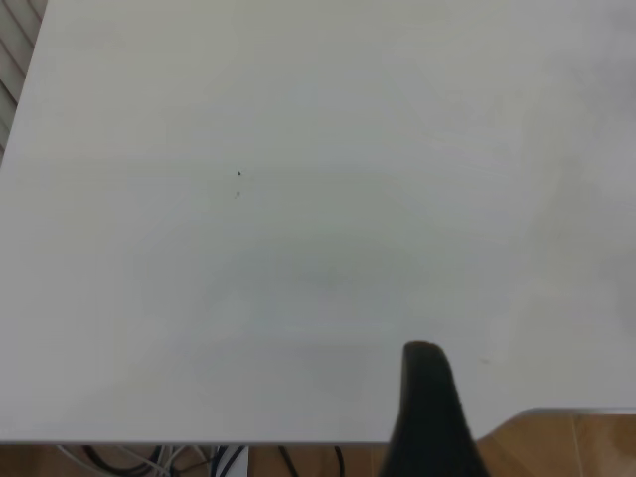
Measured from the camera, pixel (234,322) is 48.6 cm away.
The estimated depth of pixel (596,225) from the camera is 52.5 cm.
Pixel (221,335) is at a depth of 48.1 cm.
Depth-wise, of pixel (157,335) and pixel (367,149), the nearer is pixel (157,335).
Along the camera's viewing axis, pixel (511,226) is 52.4 cm out.
